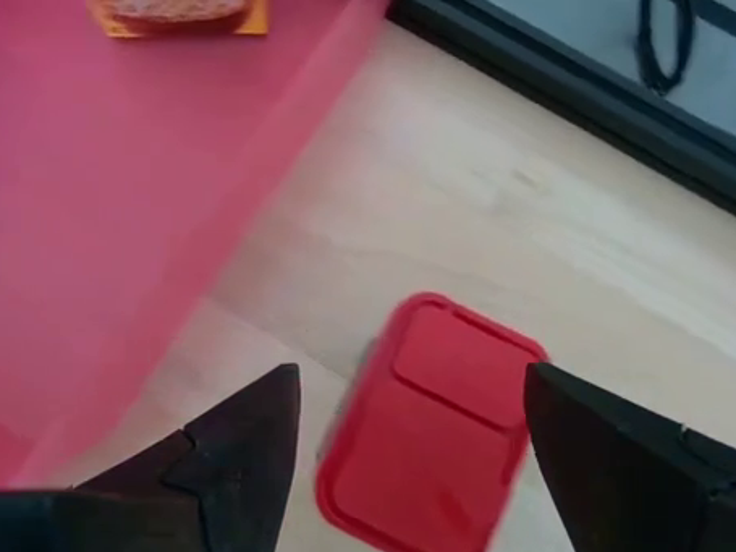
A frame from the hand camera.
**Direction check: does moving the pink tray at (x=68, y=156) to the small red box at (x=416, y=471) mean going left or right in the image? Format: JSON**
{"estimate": "right"}

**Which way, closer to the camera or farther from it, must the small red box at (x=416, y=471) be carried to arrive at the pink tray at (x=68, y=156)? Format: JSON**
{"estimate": "farther"}

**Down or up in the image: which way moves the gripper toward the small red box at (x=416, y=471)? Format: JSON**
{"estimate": "down"}

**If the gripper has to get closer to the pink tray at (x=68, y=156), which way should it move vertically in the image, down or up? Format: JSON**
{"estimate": "up"}

